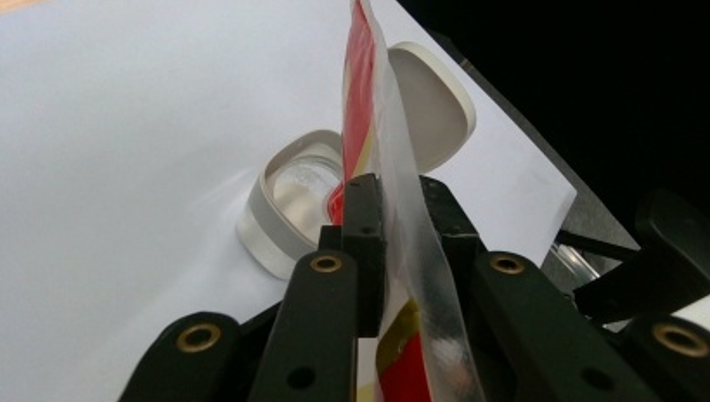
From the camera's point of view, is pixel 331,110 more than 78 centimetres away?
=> No
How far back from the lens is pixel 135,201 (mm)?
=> About 283 millimetres
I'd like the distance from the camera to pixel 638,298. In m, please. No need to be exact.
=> About 0.46 metres
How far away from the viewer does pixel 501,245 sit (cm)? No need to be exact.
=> About 41 centimetres
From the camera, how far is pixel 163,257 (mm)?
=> About 278 millimetres
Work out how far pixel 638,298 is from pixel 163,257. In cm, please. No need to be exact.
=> About 53 centimetres
